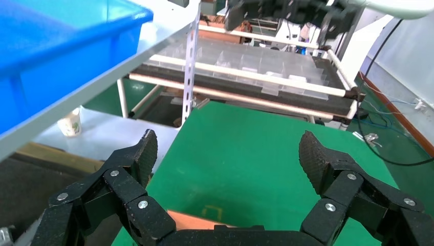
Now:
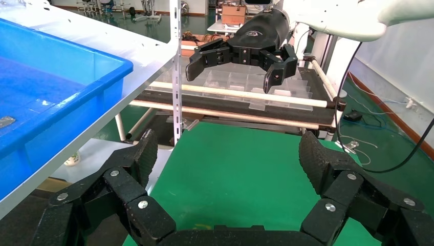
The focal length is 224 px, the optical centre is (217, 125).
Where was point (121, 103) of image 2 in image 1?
[134, 60]
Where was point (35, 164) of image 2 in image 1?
[32, 107]
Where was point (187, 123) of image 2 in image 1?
[197, 101]
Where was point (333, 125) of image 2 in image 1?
[349, 117]
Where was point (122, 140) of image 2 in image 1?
[125, 116]
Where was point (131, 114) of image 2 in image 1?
[133, 94]
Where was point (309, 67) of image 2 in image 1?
[323, 57]
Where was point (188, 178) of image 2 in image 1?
[197, 156]
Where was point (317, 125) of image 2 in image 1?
[331, 115]
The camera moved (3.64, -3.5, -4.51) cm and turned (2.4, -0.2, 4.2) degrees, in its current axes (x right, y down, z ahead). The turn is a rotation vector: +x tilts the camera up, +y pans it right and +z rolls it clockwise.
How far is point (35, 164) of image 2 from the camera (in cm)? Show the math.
Match in image 1: (32, 107)
Lens distortion: small
Without the rotation = (32, 107) rotated by (-2.4, 0.2, -4.2) degrees = (33, 130)
Disparity in y = 130 - 164 = -34 px
Pixels from centre = 130 - 125 = 5 px
Depth = (focal length * move down - pixels from centre * move ahead) / disparity = (224 * (-3.5) - 5 * (-4.51)) / (-34) = (-784 - (-22.55)) / (-34) = -761.45 / (-34) = 22.4 cm
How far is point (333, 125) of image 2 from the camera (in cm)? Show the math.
Match in image 1: (349, 117)
Lens distortion: small
Without the rotation = (349, 117) rotated by (-2.4, 0.2, -4.2) degrees = (349, 117)
Disparity in x = 349 - 333 = 16 px
Pixels from centre = 349 - 217 = 132 px
Depth = (focal length * move right - pixels from centre * move ahead) / disparity = (224 * 3.64 - 132 * (-4.51)) / 16 = (815.36 - (-595.32)) / 16 = 1410.68 / 16 = 88.2 cm
